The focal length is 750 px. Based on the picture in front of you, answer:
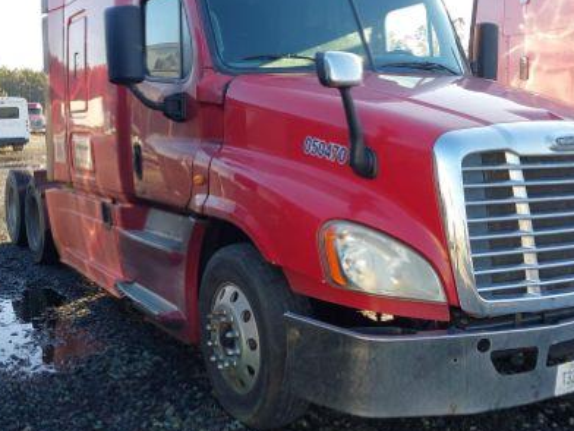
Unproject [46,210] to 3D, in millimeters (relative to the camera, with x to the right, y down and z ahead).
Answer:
(-2543, -52, 7737)

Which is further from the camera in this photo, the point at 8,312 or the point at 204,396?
the point at 8,312

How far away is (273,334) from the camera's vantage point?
3687mm

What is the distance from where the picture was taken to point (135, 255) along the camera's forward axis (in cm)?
529

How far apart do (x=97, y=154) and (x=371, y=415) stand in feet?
11.7

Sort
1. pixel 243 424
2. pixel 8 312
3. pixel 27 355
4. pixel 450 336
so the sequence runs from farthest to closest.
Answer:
pixel 8 312 > pixel 27 355 > pixel 243 424 > pixel 450 336

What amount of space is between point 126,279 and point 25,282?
95.4 inches

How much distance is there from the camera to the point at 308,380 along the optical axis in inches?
139

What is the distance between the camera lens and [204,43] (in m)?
4.40

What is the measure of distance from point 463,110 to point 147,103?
208 centimetres

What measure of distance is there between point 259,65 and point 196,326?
1603 millimetres

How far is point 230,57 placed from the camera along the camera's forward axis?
173 inches

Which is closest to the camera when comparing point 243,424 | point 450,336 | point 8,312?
point 450,336

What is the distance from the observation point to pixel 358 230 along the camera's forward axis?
3376mm

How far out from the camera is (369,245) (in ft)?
11.0

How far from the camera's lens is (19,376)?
4.81 metres

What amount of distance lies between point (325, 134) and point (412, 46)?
1.52m

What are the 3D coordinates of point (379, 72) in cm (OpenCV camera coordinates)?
(56, -87, 454)

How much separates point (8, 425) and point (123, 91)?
2.51 meters

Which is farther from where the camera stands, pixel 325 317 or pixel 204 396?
pixel 204 396

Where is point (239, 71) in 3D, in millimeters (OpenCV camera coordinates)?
(-280, -848, 4338)

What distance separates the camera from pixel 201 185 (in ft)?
14.3

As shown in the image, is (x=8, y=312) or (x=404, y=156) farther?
(x=8, y=312)
